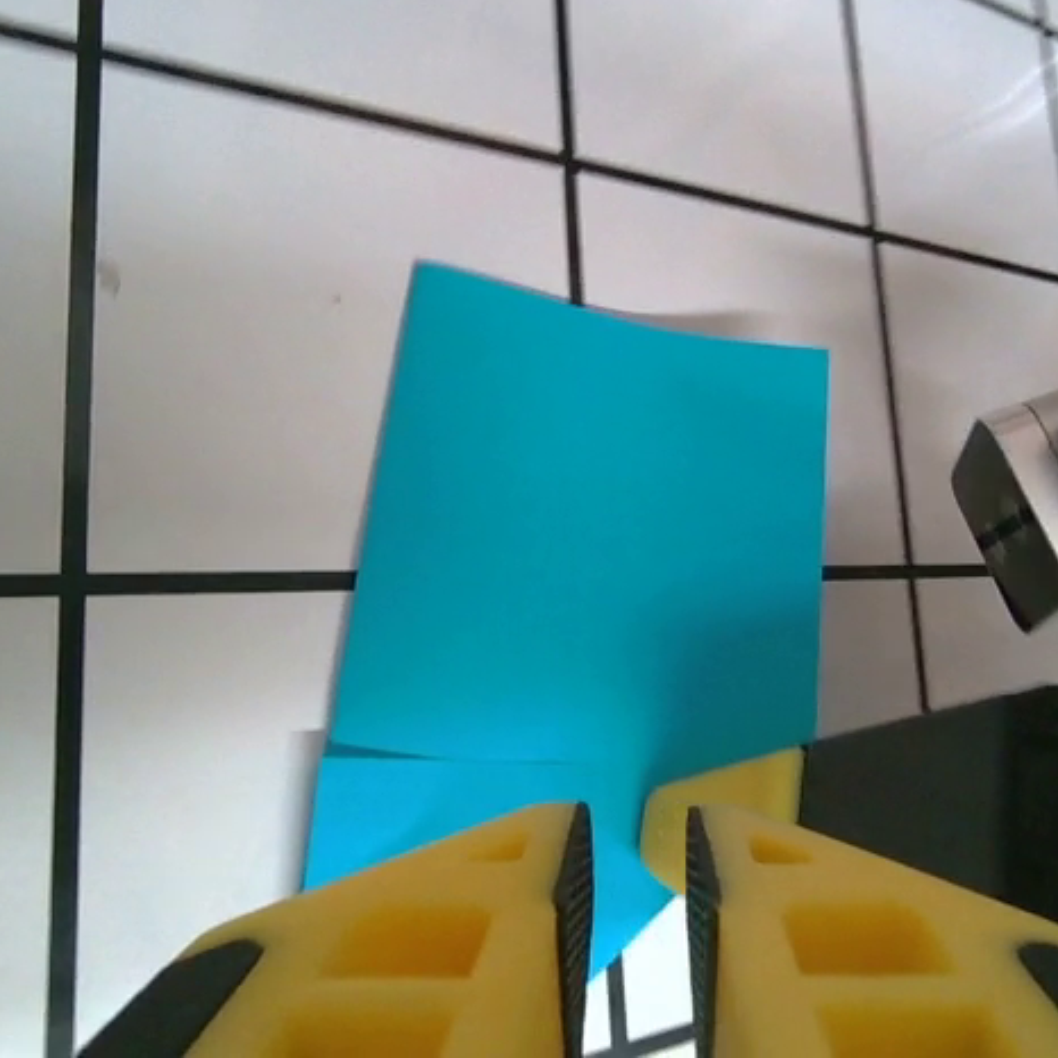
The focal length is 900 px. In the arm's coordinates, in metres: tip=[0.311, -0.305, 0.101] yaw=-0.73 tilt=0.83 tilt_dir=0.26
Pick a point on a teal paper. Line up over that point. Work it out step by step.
Teal paper: at (387, 807)
Spot straight below the gripper: (388, 780)
Offset right in the picture ≈ 0.000 m
Offset up in the picture ≈ -0.004 m
Picture right, in the arm's axes = (cos(yaw), sin(yaw)) = (cos(-0.73), sin(-0.73)) = (0.745, -0.667)
Picture up, in the arm's axes = (-sin(yaw), cos(yaw)) = (0.667, 0.745)
Move = offset right · picture right + offset up · picture up = 0.000 · (0.745, -0.667) + (-0.004) · (0.667, 0.745) = (-0.003, -0.003) m
New position = tip + move = (0.311, -0.305) + (-0.003, -0.003) = (0.308, -0.308) m
Length of the move = √((-0.003)² + (-0.003)²) = 0.004 m
Lined up to begin with (within 0.02 m)? 0.004 < 0.02, so yes
